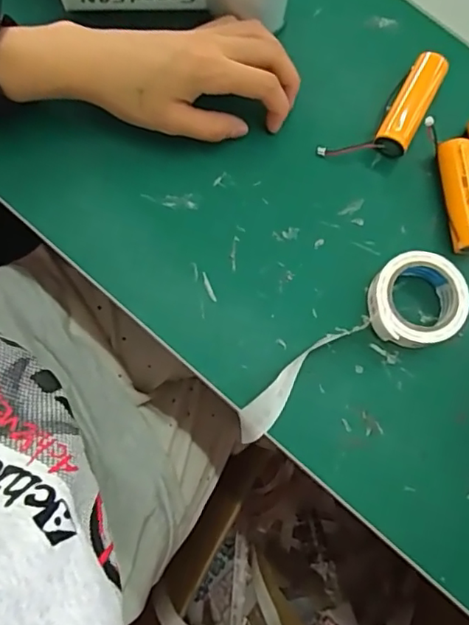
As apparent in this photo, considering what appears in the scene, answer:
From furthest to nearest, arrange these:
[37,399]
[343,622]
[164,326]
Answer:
[343,622] > [164,326] > [37,399]

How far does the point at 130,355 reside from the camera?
0.514 m

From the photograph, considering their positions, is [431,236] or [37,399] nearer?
[37,399]

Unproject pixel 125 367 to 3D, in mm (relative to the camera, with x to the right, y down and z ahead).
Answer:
(-99, 50, 511)

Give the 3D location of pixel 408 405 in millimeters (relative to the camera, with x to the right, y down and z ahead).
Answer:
(105, 56, 341)

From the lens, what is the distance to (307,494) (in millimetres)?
907

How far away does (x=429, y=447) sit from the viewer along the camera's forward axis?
0.337 m

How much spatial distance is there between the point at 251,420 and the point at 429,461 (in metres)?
0.109

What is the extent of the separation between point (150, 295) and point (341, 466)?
0.504 ft

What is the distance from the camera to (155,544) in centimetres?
49.4

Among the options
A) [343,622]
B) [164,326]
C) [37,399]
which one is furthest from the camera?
[343,622]

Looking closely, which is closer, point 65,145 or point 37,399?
point 37,399

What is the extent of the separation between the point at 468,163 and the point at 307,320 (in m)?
0.142

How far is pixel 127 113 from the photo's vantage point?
34.1cm

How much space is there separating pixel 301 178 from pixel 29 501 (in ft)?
0.812

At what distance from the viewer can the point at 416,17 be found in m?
0.395

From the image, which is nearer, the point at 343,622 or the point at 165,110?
the point at 165,110

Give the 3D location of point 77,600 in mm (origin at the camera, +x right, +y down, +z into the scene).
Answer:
(-63, 115, 226)

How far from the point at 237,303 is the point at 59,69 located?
6.83 inches

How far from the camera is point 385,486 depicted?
32.9 cm

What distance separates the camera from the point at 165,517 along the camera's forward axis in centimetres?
49.4

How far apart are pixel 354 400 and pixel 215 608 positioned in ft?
2.074

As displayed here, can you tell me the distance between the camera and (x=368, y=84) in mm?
385
